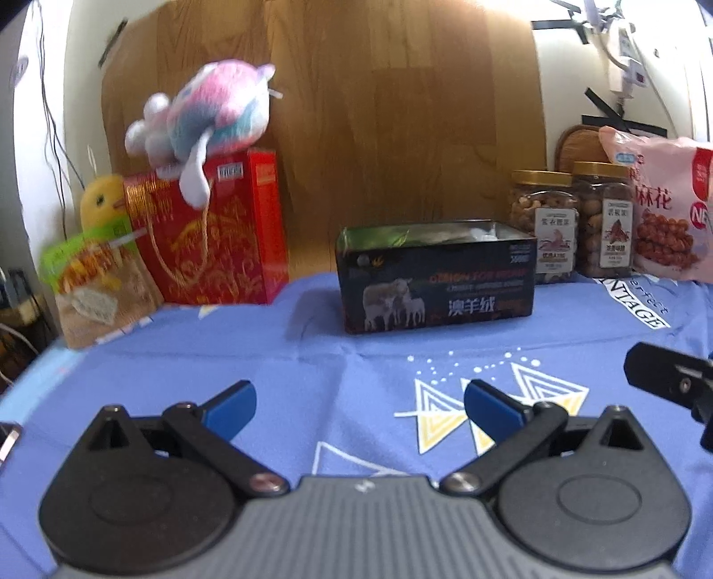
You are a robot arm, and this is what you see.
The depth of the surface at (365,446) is 186 mm.
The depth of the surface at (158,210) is 355 mm.
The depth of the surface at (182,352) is 297 mm.
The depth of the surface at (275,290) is 428 mm.
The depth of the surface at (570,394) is 202 mm.
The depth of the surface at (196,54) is 355 mm.
